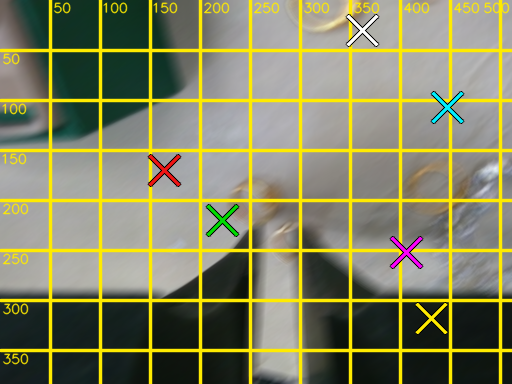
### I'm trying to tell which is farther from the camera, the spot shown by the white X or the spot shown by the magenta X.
spot shown by the magenta X

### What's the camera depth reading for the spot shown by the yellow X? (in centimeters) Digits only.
3.1

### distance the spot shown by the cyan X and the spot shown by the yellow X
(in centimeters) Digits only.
10.9

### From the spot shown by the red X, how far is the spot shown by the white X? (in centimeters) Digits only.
10.7

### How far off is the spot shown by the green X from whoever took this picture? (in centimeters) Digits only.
17.5

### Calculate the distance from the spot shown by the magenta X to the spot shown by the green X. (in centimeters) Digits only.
8.8

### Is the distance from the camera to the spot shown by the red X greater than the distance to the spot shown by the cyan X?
yes

